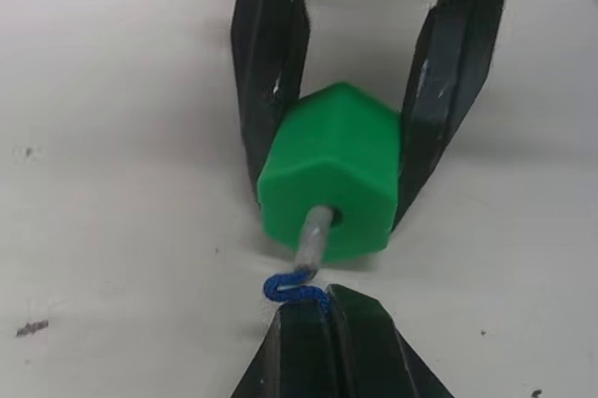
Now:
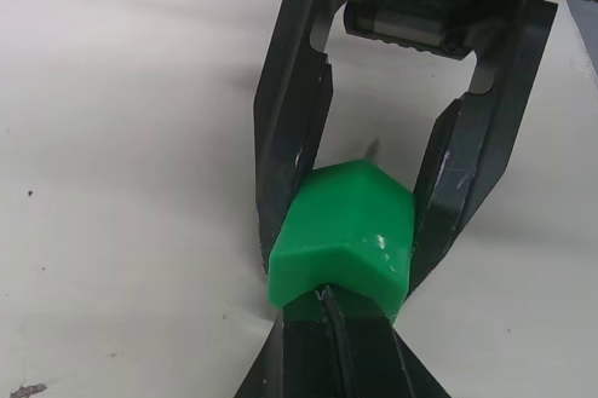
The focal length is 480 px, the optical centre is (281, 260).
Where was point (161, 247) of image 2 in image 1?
[154, 194]
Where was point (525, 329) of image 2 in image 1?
[520, 243]
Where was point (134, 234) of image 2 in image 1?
[128, 184]
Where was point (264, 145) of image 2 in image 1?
[238, 77]
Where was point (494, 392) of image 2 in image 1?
[489, 304]
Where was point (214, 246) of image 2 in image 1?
[205, 188]
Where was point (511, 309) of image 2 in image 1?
[504, 225]
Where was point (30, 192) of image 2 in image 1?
[28, 156]
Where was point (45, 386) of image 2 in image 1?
[50, 322]
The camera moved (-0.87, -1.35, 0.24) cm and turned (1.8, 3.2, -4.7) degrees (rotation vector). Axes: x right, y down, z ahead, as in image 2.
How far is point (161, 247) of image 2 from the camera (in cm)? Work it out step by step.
Same point in image 1: (154, 194)
Lens distortion: small
With the camera's turn undone = (154, 194) rotated by (-1.8, -3.2, 4.7) degrees = (131, 197)
Shift in y = 197 - 247 = -50 px
Pixels from centre = 197 - 260 = -63 px
Depth = (focal length * move down - pixels from centre * move ahead) / shift = (480 * (-1.35) - (-63) * 0.24) / (-50) = (-648 - (-15.12)) / (-50) = -632.88 / (-50) = 12.7 cm
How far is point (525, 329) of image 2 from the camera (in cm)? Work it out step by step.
Same point in image 1: (520, 243)
Lens distortion: small
With the camera's turn undone = (520, 243) rotated by (-1.8, -3.2, 4.7) degrees = (487, 276)
Shift in y = 276 - 329 = -53 px
Pixels from centre = 276 - 260 = 16 px
Depth = (focal length * move down - pixels from centre * move ahead) / shift = (480 * (-1.35) - 16 * 0.24) / (-53) = (-648 - 3.84) / (-53) = -651.84 / (-53) = 12.3 cm
